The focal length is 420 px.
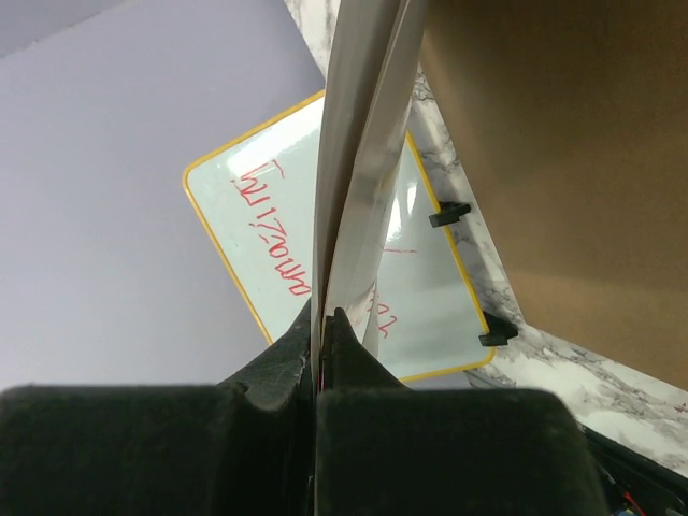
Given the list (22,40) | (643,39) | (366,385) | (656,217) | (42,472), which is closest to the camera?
(42,472)

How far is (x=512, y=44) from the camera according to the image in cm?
26.3

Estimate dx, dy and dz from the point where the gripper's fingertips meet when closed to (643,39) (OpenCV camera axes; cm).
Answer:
(14.2, -12.1, 4.2)

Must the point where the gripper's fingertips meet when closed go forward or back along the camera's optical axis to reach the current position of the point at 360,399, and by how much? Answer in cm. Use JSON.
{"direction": "back", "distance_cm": 11.5}

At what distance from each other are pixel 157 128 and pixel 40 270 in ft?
0.897

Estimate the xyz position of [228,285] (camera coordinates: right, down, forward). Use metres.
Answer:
(-0.187, 0.038, 0.663)

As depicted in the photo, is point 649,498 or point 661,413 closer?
point 661,413

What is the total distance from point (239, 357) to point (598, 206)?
1.818 ft

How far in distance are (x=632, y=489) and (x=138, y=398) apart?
499 millimetres

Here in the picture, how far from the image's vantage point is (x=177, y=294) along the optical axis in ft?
2.137

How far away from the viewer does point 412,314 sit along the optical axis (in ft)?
1.616

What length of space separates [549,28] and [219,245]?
1.391ft

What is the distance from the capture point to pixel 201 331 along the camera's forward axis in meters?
0.658

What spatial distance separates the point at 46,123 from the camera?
0.613 m

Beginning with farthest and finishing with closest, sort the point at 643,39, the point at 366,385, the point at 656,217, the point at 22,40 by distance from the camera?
the point at 22,40 → the point at 656,217 → the point at 643,39 → the point at 366,385

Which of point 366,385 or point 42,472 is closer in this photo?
point 42,472

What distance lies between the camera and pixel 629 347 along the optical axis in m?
0.306

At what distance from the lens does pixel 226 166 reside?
488mm

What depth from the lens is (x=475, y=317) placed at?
0.472 meters

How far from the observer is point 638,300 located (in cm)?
27.5

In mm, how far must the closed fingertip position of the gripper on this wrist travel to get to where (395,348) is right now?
384

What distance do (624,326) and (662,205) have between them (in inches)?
4.41

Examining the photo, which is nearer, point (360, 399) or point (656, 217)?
point (360, 399)

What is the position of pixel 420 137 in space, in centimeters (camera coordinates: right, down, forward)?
(7.7, -13.0, 44.0)

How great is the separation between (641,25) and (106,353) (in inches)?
28.19

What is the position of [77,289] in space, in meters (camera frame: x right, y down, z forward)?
(-0.406, 0.043, 0.628)

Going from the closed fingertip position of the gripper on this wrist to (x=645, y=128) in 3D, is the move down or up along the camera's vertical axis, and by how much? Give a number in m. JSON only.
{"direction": "up", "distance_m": 0.087}
